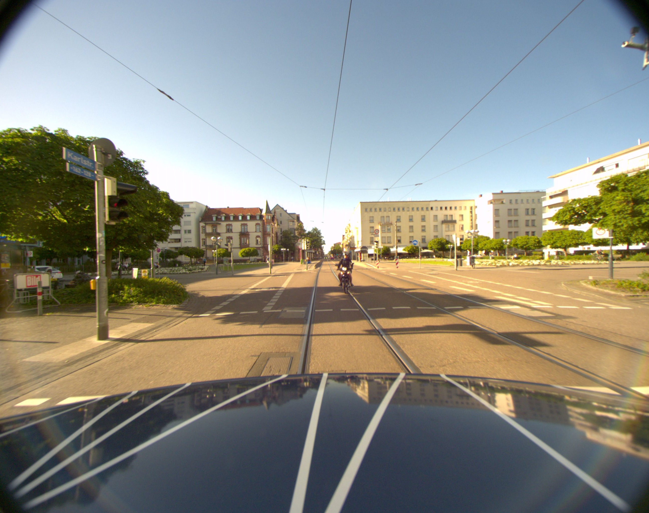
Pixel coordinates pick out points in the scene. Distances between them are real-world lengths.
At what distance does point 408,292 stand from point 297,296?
15.6 feet

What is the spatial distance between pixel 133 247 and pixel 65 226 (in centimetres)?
202

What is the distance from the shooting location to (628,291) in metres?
8.25

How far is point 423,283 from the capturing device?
12510 mm

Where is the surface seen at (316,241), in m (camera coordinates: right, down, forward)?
(-2.95, -5.43, 71.19)

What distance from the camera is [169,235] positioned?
36.7ft

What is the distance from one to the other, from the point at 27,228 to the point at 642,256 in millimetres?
49884

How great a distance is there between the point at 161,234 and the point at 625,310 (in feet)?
55.1

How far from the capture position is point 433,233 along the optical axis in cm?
7227

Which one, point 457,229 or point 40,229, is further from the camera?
point 457,229

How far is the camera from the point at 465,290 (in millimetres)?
9892

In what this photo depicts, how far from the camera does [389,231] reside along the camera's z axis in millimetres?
71457

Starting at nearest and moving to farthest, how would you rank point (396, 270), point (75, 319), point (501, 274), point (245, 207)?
point (75, 319), point (501, 274), point (396, 270), point (245, 207)

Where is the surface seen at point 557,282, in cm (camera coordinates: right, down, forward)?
(1252, 126, 1230)

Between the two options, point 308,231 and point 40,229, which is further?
point 308,231

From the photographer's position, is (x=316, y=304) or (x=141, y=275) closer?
(x=316, y=304)

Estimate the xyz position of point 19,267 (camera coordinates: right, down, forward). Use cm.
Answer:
(-1456, 42, 1082)

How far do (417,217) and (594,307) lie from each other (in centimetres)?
7030

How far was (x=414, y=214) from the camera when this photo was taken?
7221 centimetres

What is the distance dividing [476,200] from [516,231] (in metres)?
14.4

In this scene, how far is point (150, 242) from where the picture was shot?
404 inches

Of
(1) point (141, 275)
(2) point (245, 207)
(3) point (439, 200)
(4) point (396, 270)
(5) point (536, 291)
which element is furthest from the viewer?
(2) point (245, 207)

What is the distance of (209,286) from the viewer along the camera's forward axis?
46.6 feet
